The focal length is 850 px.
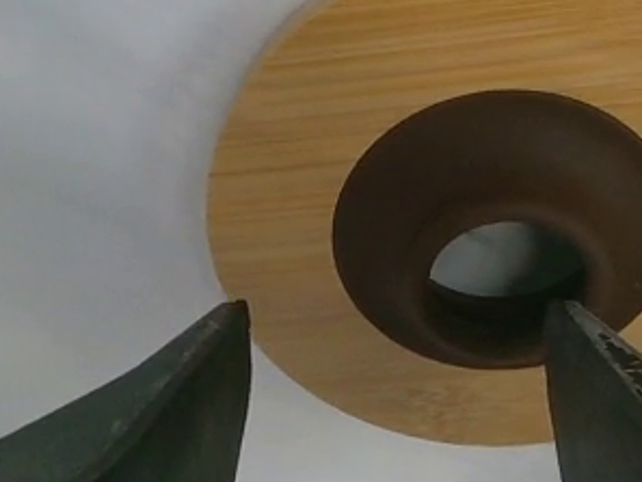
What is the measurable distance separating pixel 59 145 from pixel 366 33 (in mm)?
70

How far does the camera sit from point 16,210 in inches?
7.50

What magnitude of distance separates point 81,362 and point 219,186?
0.072 metres

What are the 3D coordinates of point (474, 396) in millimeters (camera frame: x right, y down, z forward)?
(36, 36, 196)

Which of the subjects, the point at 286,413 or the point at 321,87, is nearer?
the point at 321,87

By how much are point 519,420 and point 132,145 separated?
108 millimetres

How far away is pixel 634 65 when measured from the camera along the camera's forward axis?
0.147m

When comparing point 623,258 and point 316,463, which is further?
point 316,463

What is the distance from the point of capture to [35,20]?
16.3cm

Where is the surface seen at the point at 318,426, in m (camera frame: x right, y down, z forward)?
(0.000, 0.048, 0.222)

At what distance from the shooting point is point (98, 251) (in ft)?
0.639

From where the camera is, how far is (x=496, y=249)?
0.590 feet

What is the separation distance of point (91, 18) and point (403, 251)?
73mm

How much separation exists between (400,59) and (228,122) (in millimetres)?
36

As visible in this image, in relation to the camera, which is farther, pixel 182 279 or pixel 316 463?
pixel 316 463

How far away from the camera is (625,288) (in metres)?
0.168

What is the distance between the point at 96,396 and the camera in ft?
0.339

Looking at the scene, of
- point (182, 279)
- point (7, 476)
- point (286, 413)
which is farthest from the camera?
point (286, 413)

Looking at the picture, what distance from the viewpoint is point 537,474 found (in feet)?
0.737

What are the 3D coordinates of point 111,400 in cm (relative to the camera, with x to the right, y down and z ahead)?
(-2.4, 1.8, 10.0)

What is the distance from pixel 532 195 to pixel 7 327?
132 mm

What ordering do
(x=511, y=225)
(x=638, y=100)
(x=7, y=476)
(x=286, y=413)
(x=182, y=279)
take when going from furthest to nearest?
(x=286, y=413) → (x=182, y=279) → (x=511, y=225) → (x=638, y=100) → (x=7, y=476)

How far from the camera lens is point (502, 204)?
0.512ft
